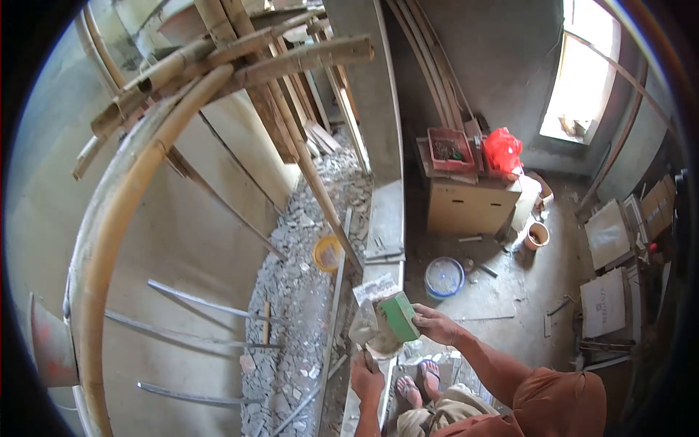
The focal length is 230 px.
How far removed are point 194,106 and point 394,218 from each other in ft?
3.33

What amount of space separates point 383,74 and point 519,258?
194.4cm

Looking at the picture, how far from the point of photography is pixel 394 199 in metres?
1.21

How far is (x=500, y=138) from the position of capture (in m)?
1.12

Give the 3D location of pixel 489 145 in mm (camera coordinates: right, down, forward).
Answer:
(989, -561, 1260)

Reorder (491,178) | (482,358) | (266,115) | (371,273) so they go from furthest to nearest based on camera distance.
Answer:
(491,178) > (371,273) > (266,115) > (482,358)

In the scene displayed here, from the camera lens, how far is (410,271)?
6.213ft

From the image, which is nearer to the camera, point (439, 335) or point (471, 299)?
point (439, 335)

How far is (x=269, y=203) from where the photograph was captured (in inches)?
89.70

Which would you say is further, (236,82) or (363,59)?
(236,82)

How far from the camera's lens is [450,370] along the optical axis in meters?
1.00

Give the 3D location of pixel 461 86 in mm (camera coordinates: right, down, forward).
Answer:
(852, -1044, 1285)

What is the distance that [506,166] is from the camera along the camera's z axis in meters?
1.17

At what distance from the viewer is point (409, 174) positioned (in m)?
2.06

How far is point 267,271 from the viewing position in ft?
6.84

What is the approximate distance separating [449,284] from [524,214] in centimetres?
95.3

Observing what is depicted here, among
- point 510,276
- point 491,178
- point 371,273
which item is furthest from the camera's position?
point 510,276

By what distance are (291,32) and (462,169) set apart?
2656mm

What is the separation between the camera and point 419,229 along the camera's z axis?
2.02 metres

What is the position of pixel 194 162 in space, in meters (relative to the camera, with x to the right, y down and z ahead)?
(-1.253, -0.516, 1.477)

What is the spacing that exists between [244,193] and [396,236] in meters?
1.53

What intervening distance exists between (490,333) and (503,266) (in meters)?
0.60

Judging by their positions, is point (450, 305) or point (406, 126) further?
point (406, 126)
